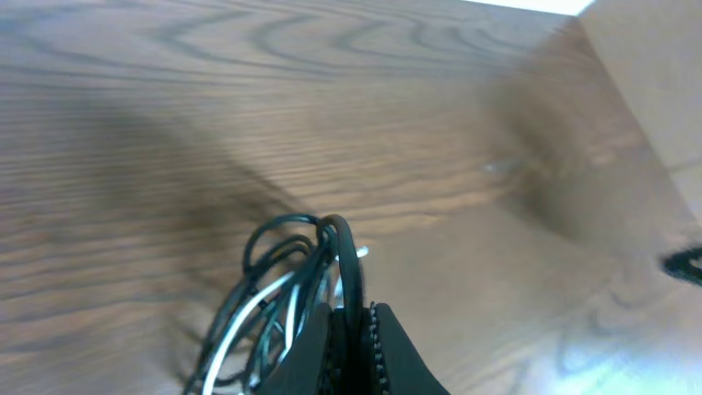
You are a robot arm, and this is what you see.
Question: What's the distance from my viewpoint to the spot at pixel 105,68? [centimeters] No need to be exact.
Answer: The spot at pixel 105,68 lies at roughly 30 centimeters from the camera.

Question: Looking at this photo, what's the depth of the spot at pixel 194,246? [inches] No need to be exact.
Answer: In this image, the depth of the spot at pixel 194,246 is roughly 11 inches.

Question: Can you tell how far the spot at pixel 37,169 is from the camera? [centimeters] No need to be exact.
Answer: The depth of the spot at pixel 37,169 is 26 centimeters.

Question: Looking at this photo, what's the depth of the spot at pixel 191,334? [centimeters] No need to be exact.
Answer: From where the picture was taken, the spot at pixel 191,334 is about 26 centimeters away.

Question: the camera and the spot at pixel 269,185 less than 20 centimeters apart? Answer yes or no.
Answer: No

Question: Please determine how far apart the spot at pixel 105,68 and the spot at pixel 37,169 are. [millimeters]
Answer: From the spot at pixel 105,68 to the spot at pixel 37,169 it is 104 millimeters.

